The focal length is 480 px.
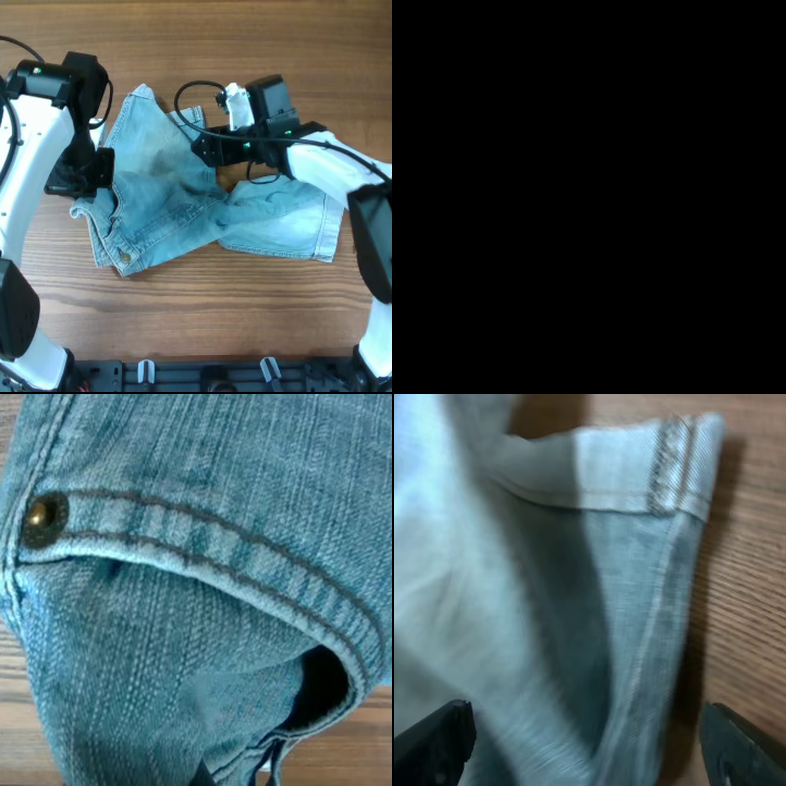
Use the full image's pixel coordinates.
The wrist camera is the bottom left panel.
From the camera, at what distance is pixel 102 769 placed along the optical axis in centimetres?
6.8

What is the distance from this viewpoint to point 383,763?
323 millimetres

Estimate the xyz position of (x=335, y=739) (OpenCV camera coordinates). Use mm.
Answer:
(88, 95, 309)

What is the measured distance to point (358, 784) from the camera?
0.34 metres

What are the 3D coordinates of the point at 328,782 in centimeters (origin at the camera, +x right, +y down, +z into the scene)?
(9.1, 13.4, 33.5)

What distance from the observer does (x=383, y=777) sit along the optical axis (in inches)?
13.07

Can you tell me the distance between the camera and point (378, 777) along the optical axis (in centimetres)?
33.2

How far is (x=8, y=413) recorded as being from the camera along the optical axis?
0.19 metres

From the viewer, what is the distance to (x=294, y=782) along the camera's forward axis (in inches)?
13.12

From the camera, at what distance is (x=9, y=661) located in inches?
10.51

